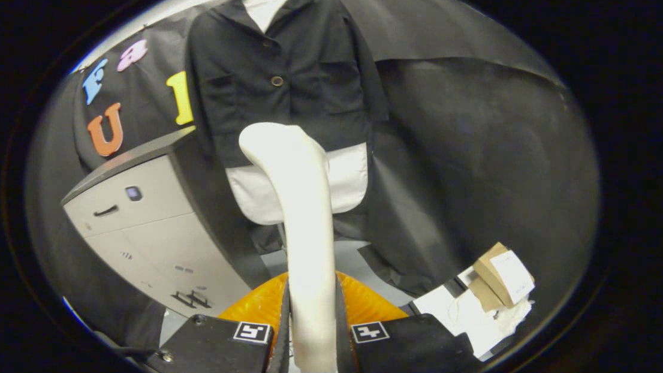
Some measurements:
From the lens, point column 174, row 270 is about thirty-six centimetres away.
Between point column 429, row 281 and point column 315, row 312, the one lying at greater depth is point column 429, row 281.
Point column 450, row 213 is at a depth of sixty-six centimetres.
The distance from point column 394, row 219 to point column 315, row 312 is ninety-nine centimetres.
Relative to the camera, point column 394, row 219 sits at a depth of one hundred one centimetres.
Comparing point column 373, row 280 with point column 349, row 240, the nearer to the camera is point column 373, row 280.
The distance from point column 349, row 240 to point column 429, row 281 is sixty-nine centimetres.
